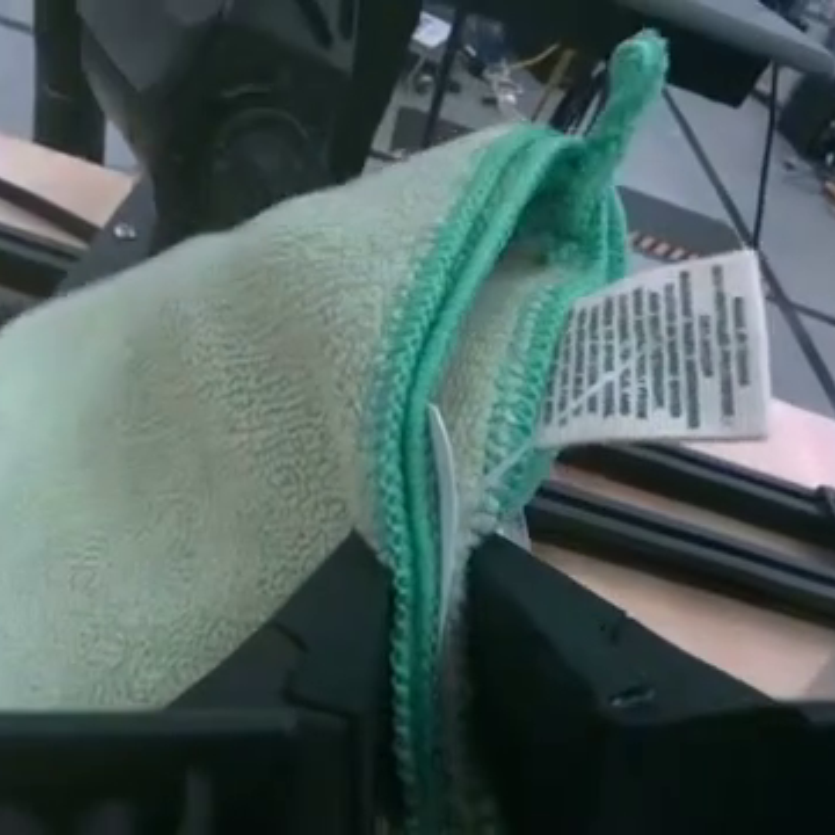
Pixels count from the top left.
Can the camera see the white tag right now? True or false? true
